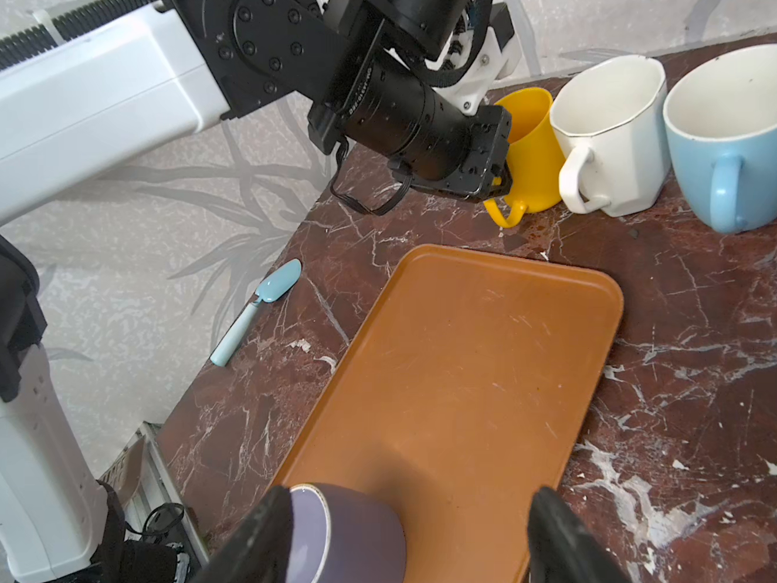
Picture this frame reflected across its horizontal center line. On which side of the light blue cup, left or right, does the yellow mug land? Return JSON.
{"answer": "left"}
As the camera sees it, on which side, left or right, is the yellow mug free to be touched without a sideways swipe also catching the light blue cup? Return JSON.
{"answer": "left"}
